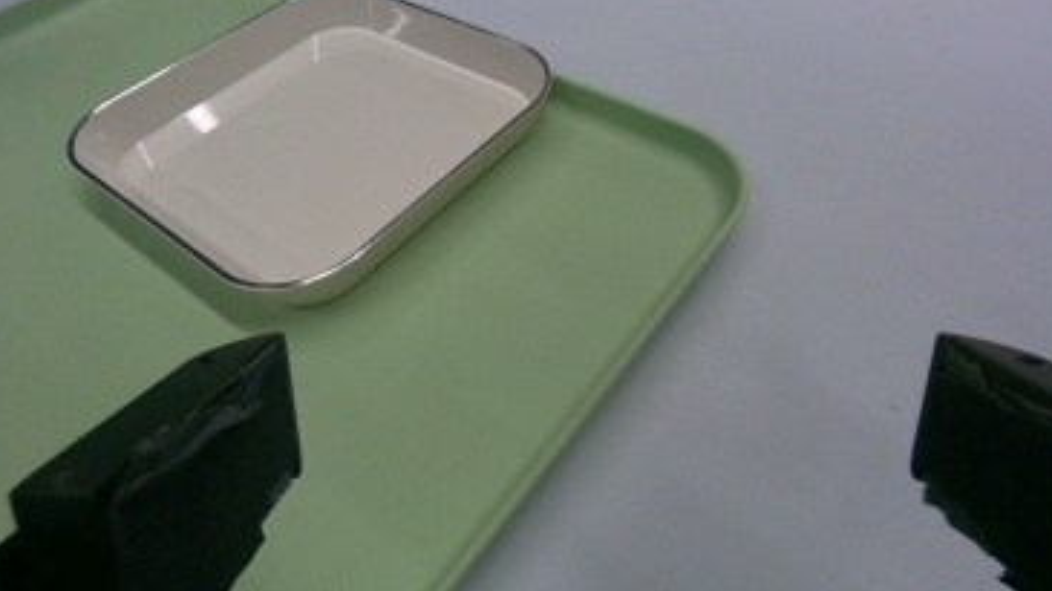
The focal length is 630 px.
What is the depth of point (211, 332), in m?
0.207
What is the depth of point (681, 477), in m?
0.170
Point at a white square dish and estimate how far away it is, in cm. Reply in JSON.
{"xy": [298, 142], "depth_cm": 26.1}
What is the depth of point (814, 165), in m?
0.240
